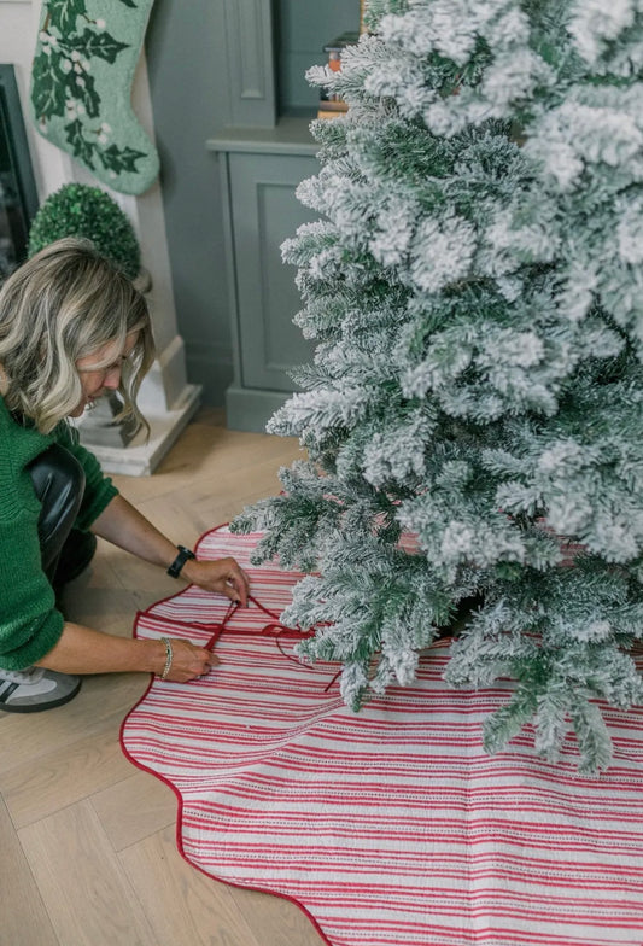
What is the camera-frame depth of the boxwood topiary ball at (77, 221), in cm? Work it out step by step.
Edge pixels: (30, 227), (140, 251)
Real span parallel to the image plane ≈ 26.0 cm
Apparent span = √((140 − 30)² + (251 − 227)²) = 113 px
Focal length ≈ 840 px
Depth = focal length × real span / apparent span = 840 × 26.0 / 113 = 193.3 cm
